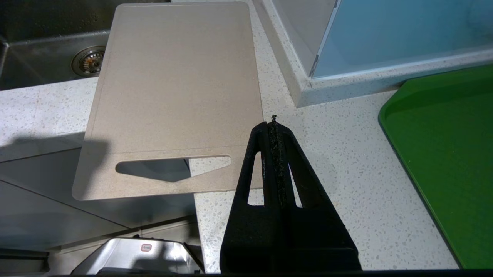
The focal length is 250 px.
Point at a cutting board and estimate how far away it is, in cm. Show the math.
Location: (177, 108)
Endpoints: (93, 102), (260, 98)
Span in pixels = sqrt((260 - 93)^2 + (102 - 98)^2) = 167 px
Real span ≈ 25.5 cm
Distance from the camera = focal length * real span / span in pixels = 250 * 25.5 / 167 = 38.2 cm
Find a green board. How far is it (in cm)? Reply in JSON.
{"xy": [435, 116], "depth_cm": 39.3}
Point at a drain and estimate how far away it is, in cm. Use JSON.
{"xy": [88, 59], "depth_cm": 72.0}
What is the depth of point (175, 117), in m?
0.366
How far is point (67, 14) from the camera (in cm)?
68.7
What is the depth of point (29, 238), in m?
0.759
